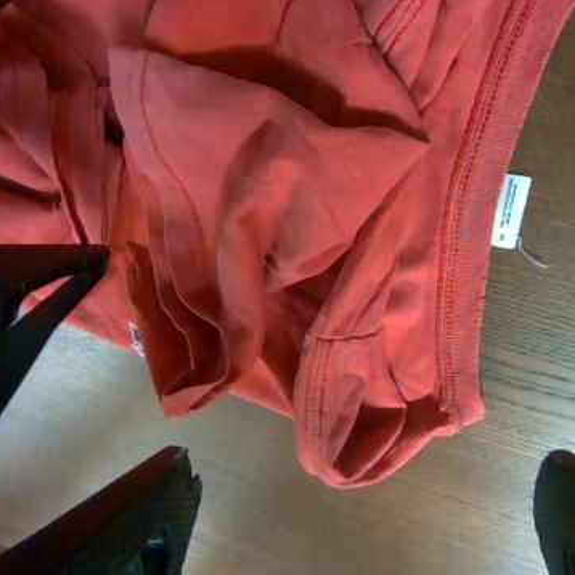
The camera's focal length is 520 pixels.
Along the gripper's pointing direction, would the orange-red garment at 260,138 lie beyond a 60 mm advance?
Yes
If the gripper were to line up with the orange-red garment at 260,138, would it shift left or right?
Left
